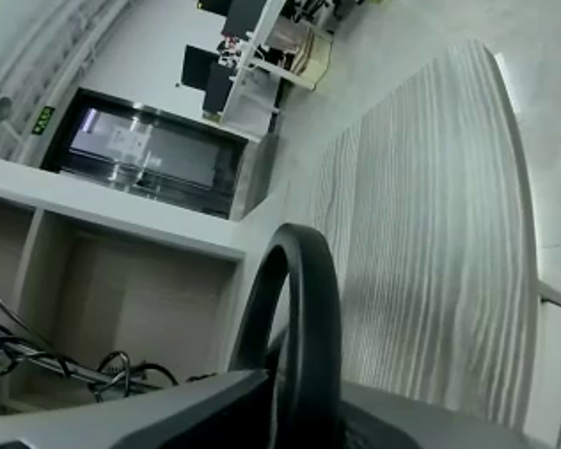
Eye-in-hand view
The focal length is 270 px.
I'm wondering how far the point at (469, 299) is from the point at (212, 0). Report lengths in inches.
103.8
Please tell me the depth of the point at (212, 0) as seen from the camera. Report lengths in inches.
72.1
What's the distance from my viewpoint to the point at (444, 94), in inches?
4.2
How much distance separates the camera from the point at (469, 299), in inches?
2.9
Depth estimate for the point at (190, 61), please. Report lengths in inches.
100.2
